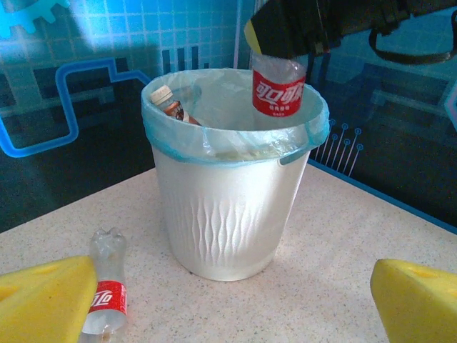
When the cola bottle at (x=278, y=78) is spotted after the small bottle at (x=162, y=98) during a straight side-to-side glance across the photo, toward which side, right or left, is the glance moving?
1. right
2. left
1
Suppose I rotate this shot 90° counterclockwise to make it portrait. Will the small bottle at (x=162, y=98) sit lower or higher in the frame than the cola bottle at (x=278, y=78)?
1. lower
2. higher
1
